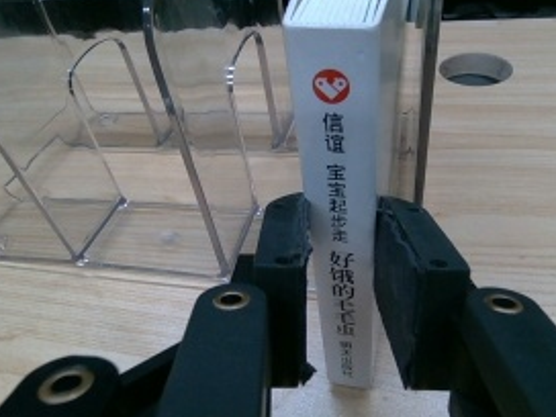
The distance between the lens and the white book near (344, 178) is 9.2 cm.
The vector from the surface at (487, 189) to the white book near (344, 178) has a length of 16.2 cm.
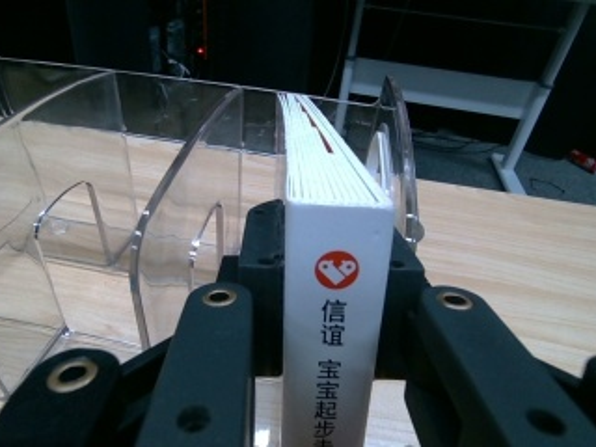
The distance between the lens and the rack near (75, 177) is 21.4 cm.
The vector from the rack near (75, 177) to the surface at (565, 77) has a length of 207.3 cm.
